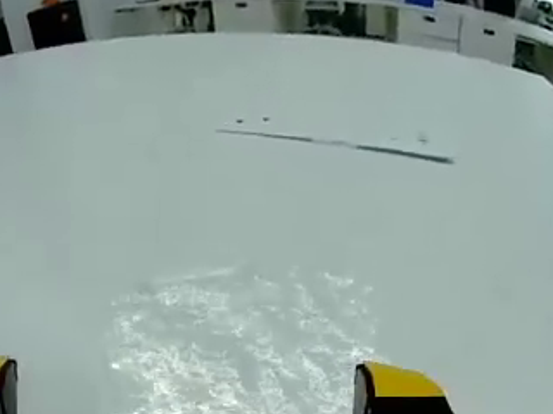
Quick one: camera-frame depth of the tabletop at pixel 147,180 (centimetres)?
36.0 cm
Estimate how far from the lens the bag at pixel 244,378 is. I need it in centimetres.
19.7 cm
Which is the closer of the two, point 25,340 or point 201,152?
point 25,340
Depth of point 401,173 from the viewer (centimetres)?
37.8 cm
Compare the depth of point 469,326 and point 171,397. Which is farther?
point 469,326
